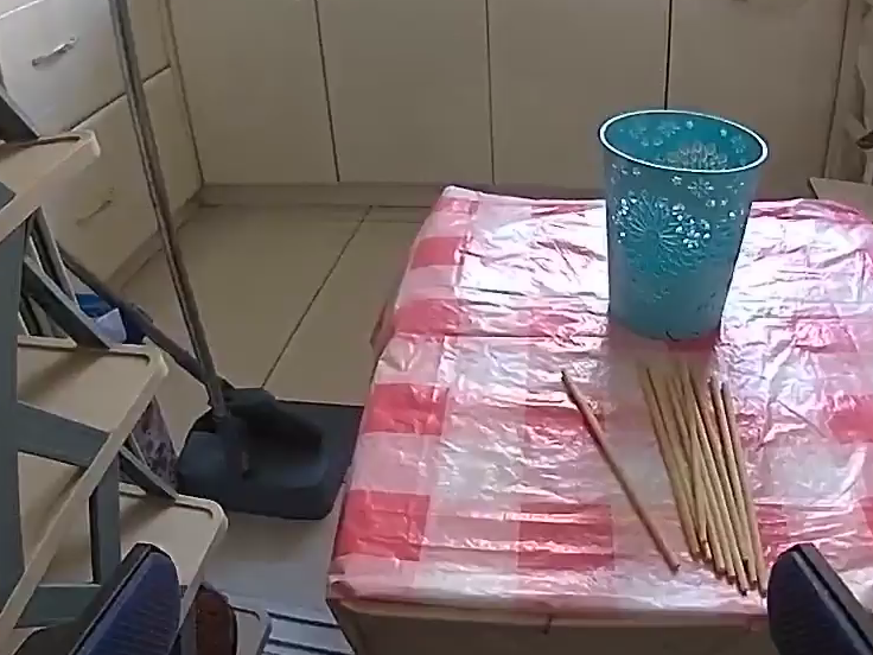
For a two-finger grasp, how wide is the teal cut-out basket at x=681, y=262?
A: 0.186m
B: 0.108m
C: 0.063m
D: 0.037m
B
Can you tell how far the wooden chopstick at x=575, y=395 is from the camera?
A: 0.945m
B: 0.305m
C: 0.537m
C
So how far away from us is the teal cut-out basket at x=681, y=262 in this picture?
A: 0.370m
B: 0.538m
B
